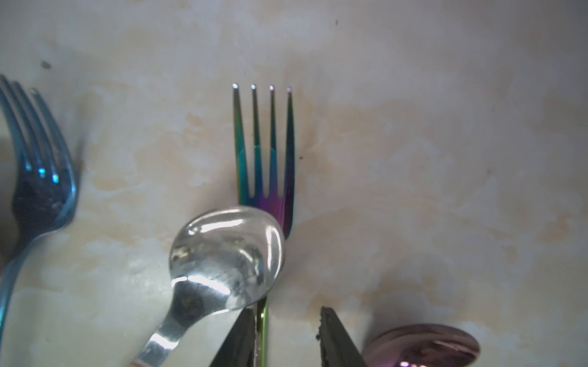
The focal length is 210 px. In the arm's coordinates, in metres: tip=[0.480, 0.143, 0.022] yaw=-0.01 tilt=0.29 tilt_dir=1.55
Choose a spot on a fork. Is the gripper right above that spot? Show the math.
Fork: pixel (273, 171)
Spot straight below the gripper: (292, 303)
Error right in the picture ≈ -0.009 m
Error up in the picture ≈ 0.058 m
Picture right, in the arm's axes = (cos(yaw), sin(yaw)) = (cos(-0.01), sin(-0.01)) = (1.000, -0.010)
Picture up, in the arm's axes = (-sin(yaw), cos(yaw)) = (0.010, 1.000)
Move = error right × picture right + error up × picture up = -0.009 × (1.000, -0.010) + 0.058 × (0.010, 1.000) = (-0.008, 0.058) m
New position = tip + move = (0.480, 0.143) + (-0.008, 0.058) = (0.472, 0.201) m
Length of the move = √((-0.008)² + 0.058²) = 0.059 m
Lined up (within 0.02 m)? 0.059 ≥ 0.02, so no
